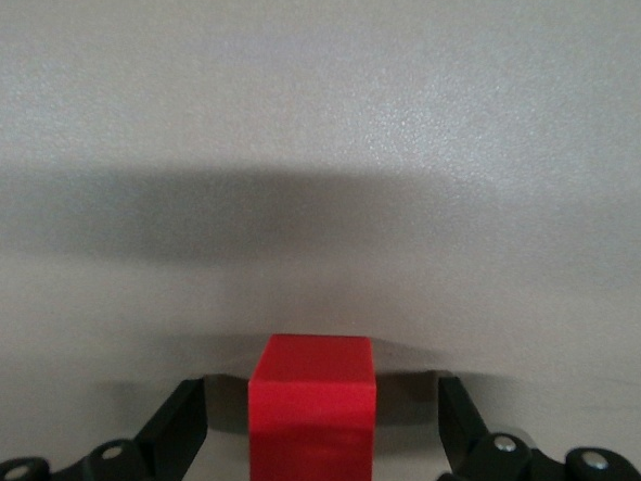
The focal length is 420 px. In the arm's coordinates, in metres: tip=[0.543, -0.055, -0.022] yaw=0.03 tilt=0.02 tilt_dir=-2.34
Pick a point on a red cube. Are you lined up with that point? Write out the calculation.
Red cube: at (312, 414)
Spot straight below the gripper: (322, 388)
Gap right in the picture ≈ 0.002 m
Gap up in the picture ≈ 0.017 m, after correcting for the viewing angle (in raw pixels, the point is below the landing spot)
Picture right, in the arm's axes = (cos(yaw), sin(yaw)) = (cos(0.03), sin(0.03)) = (1.000, 0.030)
Picture up, in the arm's axes = (-sin(yaw), cos(yaw)) = (-0.030, 1.000)
Move = gap right · picture right + gap up · picture up = 0.002 · (1.000, 0.030) + 0.017 · (-0.030, 1.000) = (0.001, 0.017) m
Goal = tip + move = (0.543, -0.055) + (0.001, 0.017) = (0.544, -0.038) m
Distance to move = √(0.001² + 0.017²) = 0.017 m
Lined up (within 0.02 m)? 0.017 < 0.02, so yes
